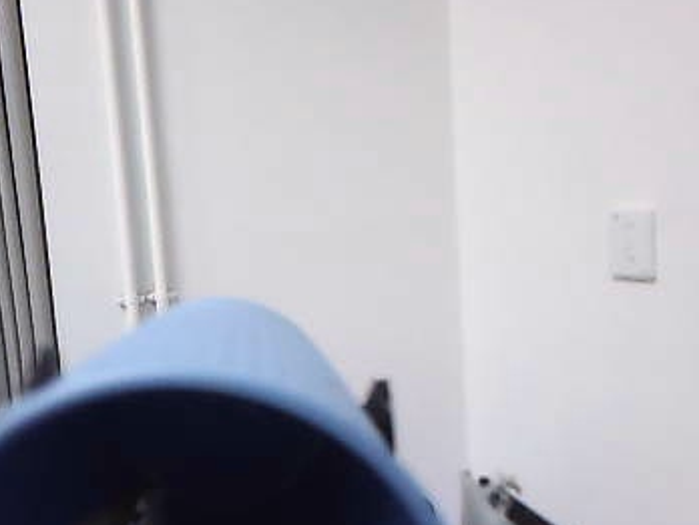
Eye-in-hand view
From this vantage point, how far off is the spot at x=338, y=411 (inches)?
Estimated at 5 inches.
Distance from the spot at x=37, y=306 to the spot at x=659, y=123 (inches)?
The distance is about 36 inches.
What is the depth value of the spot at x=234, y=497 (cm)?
Estimated at 19 centimetres.
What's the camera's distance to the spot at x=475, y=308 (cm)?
It's about 145 centimetres away.
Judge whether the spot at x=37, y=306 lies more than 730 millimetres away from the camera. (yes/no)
Yes.
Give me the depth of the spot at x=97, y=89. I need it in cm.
I'd say 136 centimetres.
